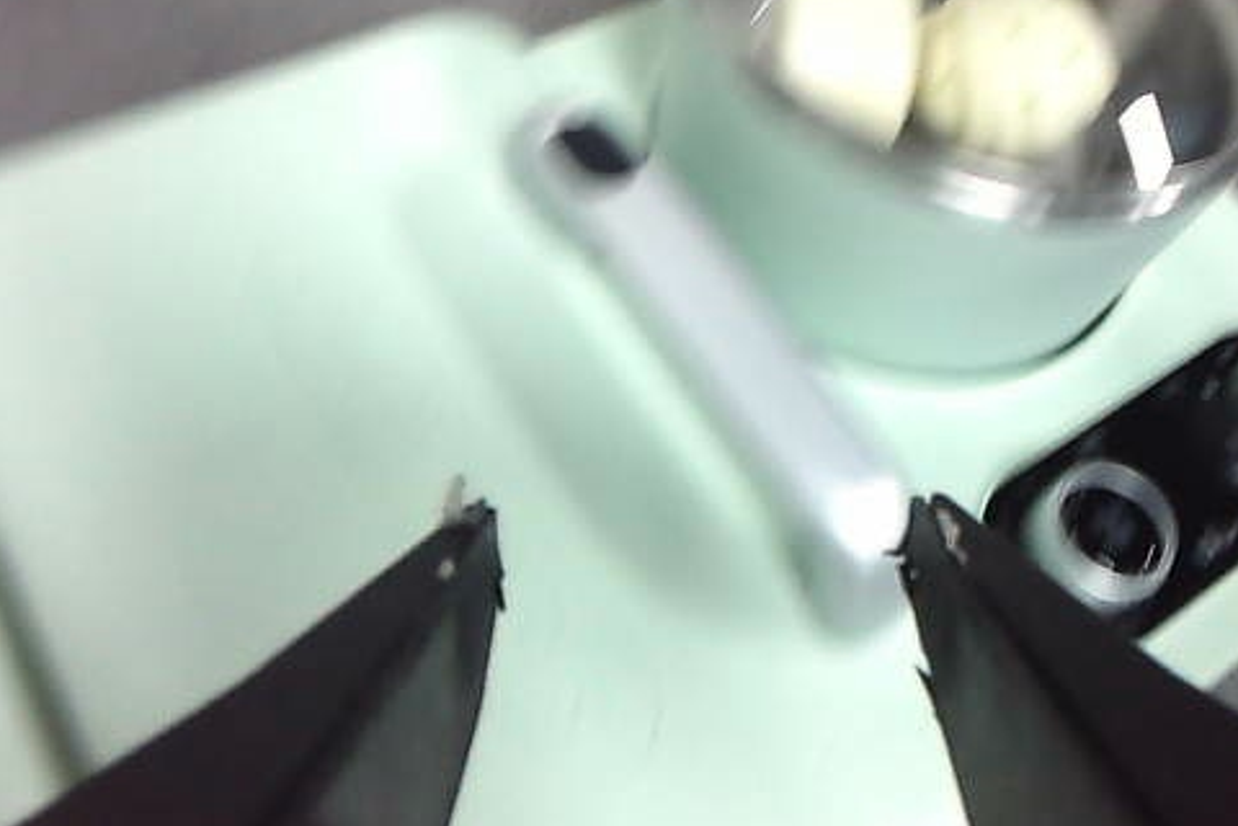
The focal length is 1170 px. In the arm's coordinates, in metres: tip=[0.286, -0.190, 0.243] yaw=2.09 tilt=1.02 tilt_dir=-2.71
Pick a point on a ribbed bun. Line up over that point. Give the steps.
Ribbed bun: at (1020, 68)
Going straight down, the gripper lands at: (630, 823)
Error right in the picture ≈ 0.094 m
Error up in the picture ≈ 0.175 m
Picture right, in the arm's axes = (cos(yaw), sin(yaw)) = (cos(2.09), sin(2.09)) = (-0.496, 0.868)
Picture up, in the arm's axes = (-sin(yaw), cos(yaw)) = (-0.868, -0.496)
Move = error right × picture right + error up × picture up = 0.094 × (-0.496, 0.868) + 0.175 × (-0.868, -0.496) = (-0.199, -0.005) m
Target = tip + move = (0.286, -0.190) + (-0.199, -0.005) = (0.087, -0.195) m
Distance to move = √((-0.199)² + (-0.005)²) = 0.199 m
Already lined up (within 0.02 m)? 0.199 ≥ 0.02, so no
